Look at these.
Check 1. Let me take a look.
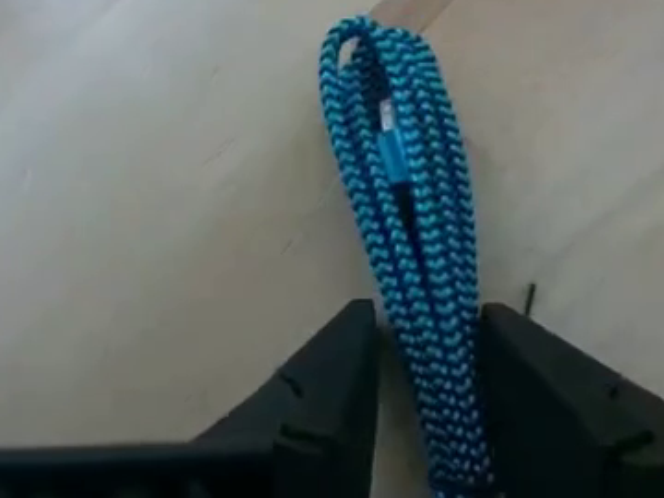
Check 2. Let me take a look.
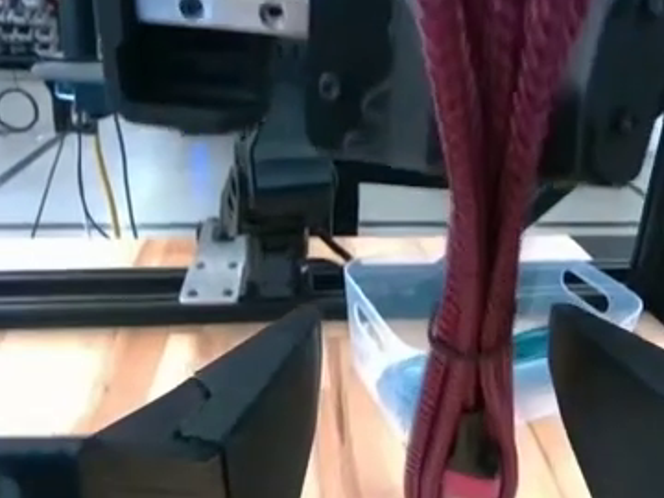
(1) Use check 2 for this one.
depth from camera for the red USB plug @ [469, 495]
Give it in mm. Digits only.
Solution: 108
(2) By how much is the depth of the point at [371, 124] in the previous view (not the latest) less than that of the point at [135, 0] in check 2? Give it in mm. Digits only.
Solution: 39
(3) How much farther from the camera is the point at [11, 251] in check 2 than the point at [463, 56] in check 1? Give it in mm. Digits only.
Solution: 520
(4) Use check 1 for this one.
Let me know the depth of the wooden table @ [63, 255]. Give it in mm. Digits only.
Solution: 122
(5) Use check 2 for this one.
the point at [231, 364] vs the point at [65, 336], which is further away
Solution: point at [65, 336]
